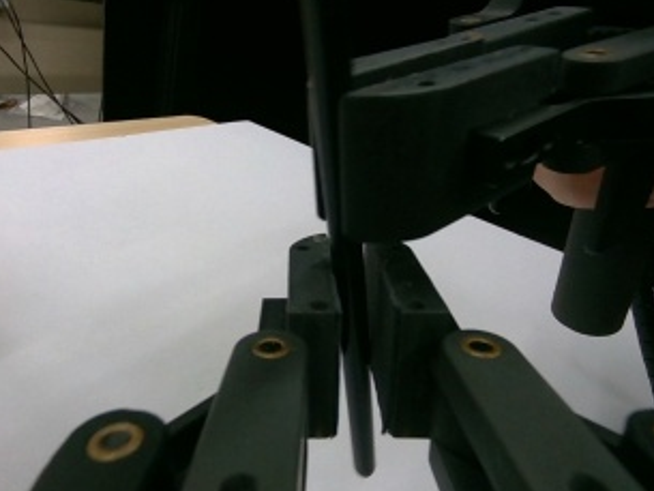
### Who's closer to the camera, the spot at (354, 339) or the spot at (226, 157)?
the spot at (354, 339)

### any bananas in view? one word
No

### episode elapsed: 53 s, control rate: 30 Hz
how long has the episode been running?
The episode has been running for 53 s.

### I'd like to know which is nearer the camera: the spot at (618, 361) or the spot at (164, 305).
the spot at (164, 305)

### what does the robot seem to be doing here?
It looks like a thin black rod is being handled between two grippers, possibly a handover.

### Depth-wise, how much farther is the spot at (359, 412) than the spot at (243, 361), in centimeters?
3.0 cm

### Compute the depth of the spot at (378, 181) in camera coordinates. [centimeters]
6.8 cm

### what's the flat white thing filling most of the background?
a tabletop

